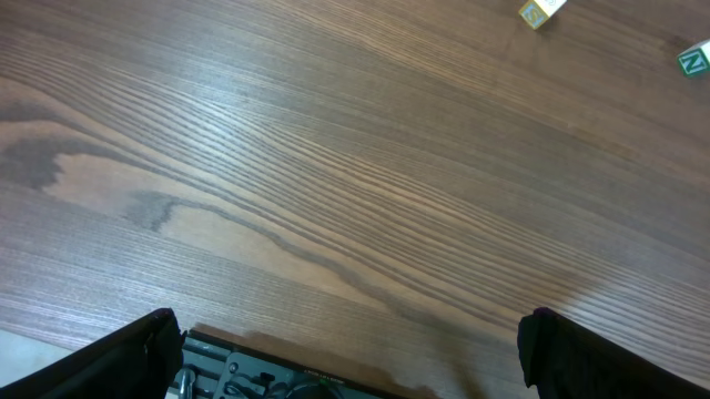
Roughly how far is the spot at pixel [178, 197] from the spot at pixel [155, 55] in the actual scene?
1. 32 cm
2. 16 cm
2
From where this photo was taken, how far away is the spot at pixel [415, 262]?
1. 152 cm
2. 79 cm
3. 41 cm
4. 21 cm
3
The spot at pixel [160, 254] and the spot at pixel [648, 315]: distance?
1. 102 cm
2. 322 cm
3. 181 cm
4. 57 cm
4
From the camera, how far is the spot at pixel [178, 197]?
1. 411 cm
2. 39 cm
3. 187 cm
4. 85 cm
2
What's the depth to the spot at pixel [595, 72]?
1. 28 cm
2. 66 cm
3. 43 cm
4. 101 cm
3
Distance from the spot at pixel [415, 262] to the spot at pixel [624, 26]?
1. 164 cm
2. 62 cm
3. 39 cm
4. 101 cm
3
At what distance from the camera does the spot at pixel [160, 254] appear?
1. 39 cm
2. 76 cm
1
